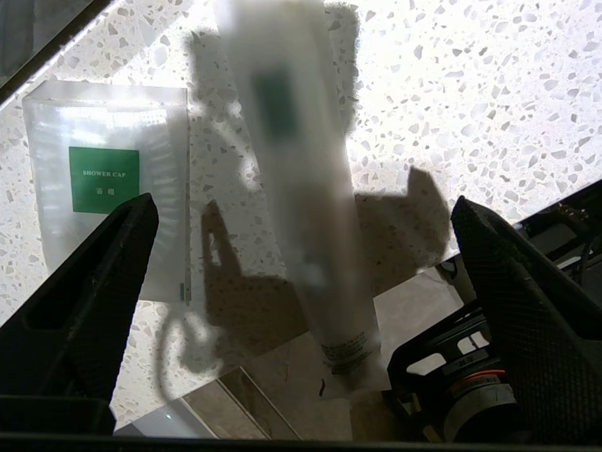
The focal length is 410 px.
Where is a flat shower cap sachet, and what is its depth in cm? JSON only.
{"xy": [106, 181], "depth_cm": 17.4}
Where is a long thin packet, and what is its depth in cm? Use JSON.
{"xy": [303, 206], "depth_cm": 17.2}
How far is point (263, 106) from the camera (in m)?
0.161
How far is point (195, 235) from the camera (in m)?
0.190
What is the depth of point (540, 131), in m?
0.163
